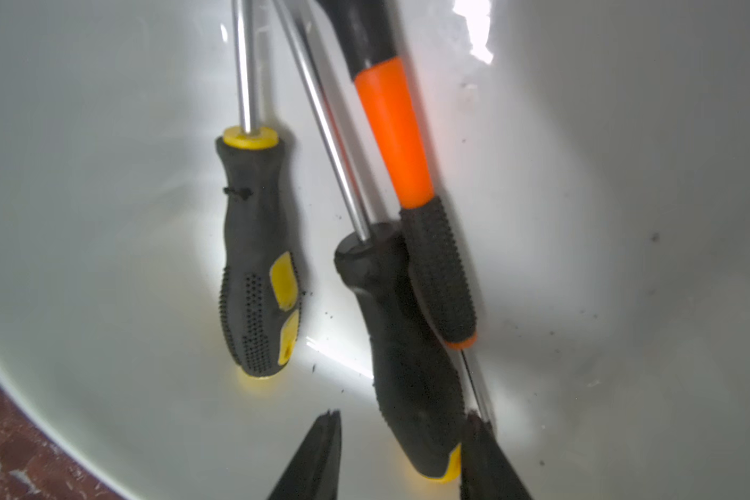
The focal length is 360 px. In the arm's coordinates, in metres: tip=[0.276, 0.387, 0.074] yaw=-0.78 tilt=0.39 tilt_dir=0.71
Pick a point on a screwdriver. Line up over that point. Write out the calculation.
Screwdriver: at (402, 346)
Where the gripper would land: (396, 394)
Error right in the image ≈ 0.002 m
Error up in the image ≈ 0.016 m
Image right, in the arm's axes = (cos(yaw), sin(yaw)) = (cos(-0.78), sin(-0.78)) = (0.711, -0.703)
Image up, in the arm's axes = (-sin(yaw), cos(yaw)) = (0.703, 0.711)
Move = error right × image right + error up × image up = 0.002 × (0.711, -0.703) + 0.016 × (0.703, 0.711) = (0.013, 0.010) m
New position = tip + move = (0.276, 0.387) + (0.013, 0.010) = (0.289, 0.397) m
Length of the move = √(0.013² + 0.010²) = 0.016 m
Lined up before the move (within 0.02 m)? 0.016 < 0.02, so yes
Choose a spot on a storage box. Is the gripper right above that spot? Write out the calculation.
Storage box: at (59, 80)
Where the gripper would land: (396, 394)
Error right in the image ≈ -0.076 m
Error up in the image ≈ 0.082 m
Image right, in the arm's axes = (cos(yaw), sin(yaw)) = (cos(-0.78), sin(-0.78)) = (0.711, -0.703)
Image up, in the arm's axes = (-sin(yaw), cos(yaw)) = (0.703, 0.711)
Move = error right × image right + error up × image up = -0.076 × (0.711, -0.703) + 0.082 × (0.703, 0.711) = (0.004, 0.112) m
New position = tip + move = (0.276, 0.387) + (0.004, 0.112) = (0.280, 0.499) m
Length of the move = √(0.004² + 0.112²) = 0.112 m
Lined up (within 0.02 m)? 0.112 ≥ 0.02, so no
